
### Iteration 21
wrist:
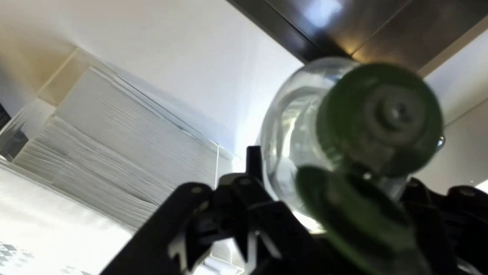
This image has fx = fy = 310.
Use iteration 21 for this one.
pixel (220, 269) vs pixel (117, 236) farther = pixel (220, 269)

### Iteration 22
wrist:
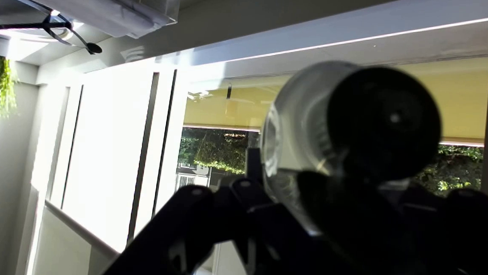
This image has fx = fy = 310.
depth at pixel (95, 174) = 57.0 inches
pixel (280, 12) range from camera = 19.5 inches
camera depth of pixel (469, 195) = 4.4 inches
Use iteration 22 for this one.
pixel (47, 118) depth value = 70.7 inches
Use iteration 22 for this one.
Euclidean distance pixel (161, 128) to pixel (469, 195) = 39.7 inches
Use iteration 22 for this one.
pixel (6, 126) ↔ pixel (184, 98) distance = 50.5 inches
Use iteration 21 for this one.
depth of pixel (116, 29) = 13.7 inches
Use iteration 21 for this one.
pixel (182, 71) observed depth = 15.1 inches
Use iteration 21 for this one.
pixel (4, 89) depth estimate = 15.5 inches
